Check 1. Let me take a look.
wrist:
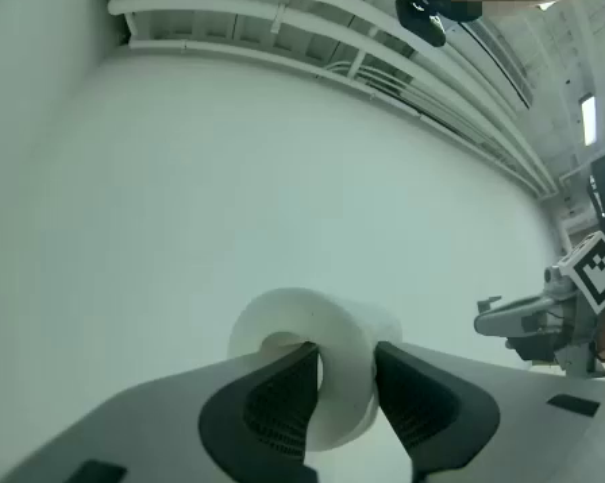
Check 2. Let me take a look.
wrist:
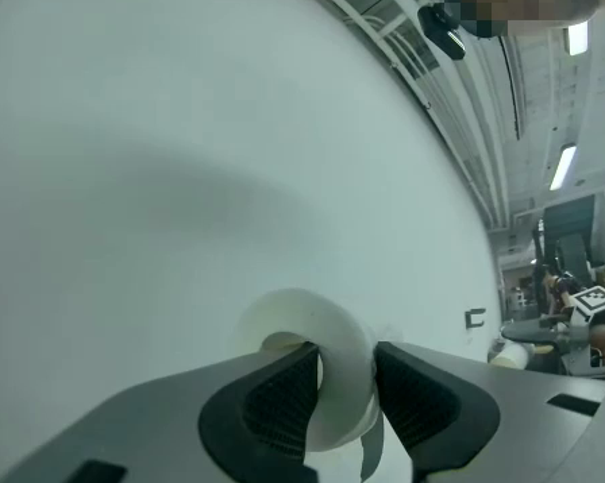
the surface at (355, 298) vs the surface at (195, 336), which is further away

The surface at (355, 298).

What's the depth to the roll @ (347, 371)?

8.4 cm.

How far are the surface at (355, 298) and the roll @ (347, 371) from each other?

23.0 cm.

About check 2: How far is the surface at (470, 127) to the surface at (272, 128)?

154.0 cm.

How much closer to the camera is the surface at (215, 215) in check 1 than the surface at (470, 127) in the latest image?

36.3 cm.

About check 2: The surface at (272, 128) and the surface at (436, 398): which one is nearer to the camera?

The surface at (436, 398).

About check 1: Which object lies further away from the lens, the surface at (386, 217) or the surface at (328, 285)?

The surface at (386, 217).

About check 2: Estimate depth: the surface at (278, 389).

6.5 cm.

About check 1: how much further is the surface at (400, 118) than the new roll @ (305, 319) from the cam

112.7 cm.

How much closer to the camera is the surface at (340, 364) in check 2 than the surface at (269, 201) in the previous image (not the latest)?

63.9 cm.

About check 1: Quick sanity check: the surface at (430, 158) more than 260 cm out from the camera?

No.

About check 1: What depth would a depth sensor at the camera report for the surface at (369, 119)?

113.6 cm.

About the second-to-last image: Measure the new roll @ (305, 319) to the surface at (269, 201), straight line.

65.5 cm.

